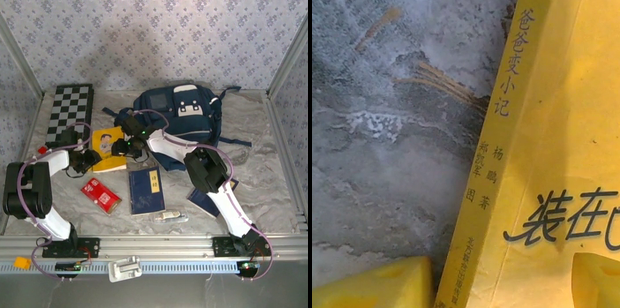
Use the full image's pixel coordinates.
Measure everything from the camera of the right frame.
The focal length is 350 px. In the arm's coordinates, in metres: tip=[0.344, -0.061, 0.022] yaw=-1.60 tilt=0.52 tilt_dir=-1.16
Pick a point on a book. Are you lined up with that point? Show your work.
Book: at (606, 108)
Spot straight below the gripper: (500, 273)
Gap right in the picture ≈ 0.027 m
Gap up in the picture ≈ 0.044 m
Picture right, in the arm's axes = (cos(yaw), sin(yaw)) = (cos(-1.60), sin(-1.60)) = (-0.029, -1.000)
Picture up, in the arm's axes = (-sin(yaw), cos(yaw)) = (1.000, -0.029)
Move = gap right * picture right + gap up * picture up = 0.027 * (-0.029, -1.000) + 0.044 * (1.000, -0.029) = (0.043, -0.028) m
Target = tip + move = (0.344, -0.061) + (0.043, -0.028) = (0.387, -0.089) m
Length of the move = sqrt(0.043^2 + (-0.028)^2) = 0.051 m
Lined up (within 0.02 m)? 0.051 >= 0.02, so no
